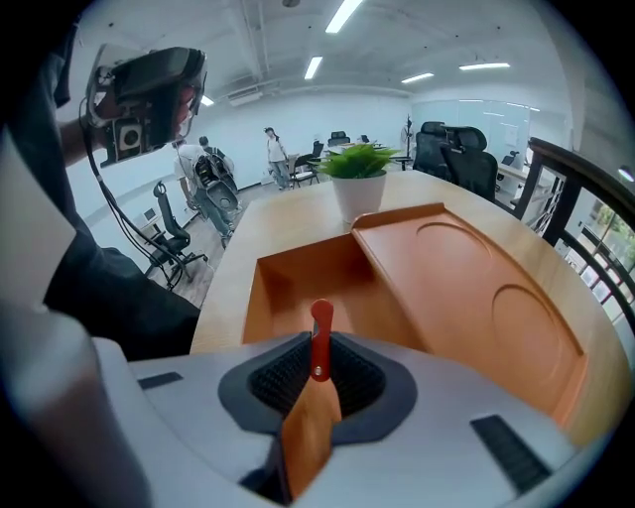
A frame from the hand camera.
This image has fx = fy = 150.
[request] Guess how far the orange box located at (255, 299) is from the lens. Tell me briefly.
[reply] It's 14.5 cm away.
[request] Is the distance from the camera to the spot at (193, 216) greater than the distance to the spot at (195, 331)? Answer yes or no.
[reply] yes
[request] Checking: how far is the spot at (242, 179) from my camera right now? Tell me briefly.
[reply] The depth is 417.2 cm.
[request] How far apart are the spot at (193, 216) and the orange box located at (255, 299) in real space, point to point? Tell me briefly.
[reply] approx 475.4 cm
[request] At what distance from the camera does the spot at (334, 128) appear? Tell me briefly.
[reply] The depth is 399.7 cm.
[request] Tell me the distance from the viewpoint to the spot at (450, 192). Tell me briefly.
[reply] Its depth is about 39.4 cm.
